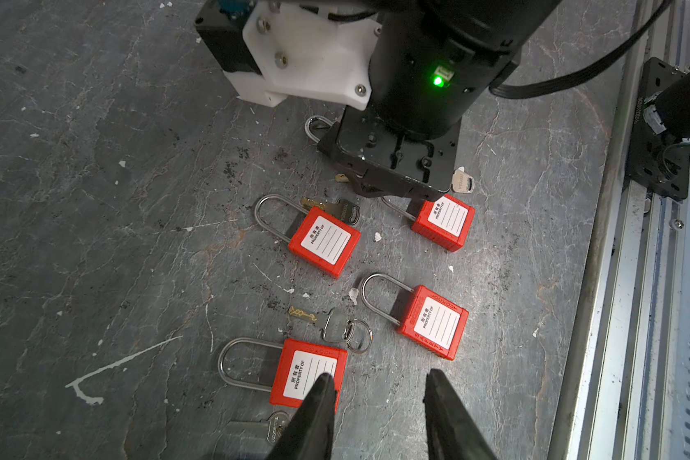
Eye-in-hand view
**Question:** What's the grasp width for the long-shackled padlock located at <325, 240>?
**Answer:** Around 38 millimeters

**Question:** Give me the range from the camera to the key located at <267, 429>.
**Answer:** Around 192 millimeters

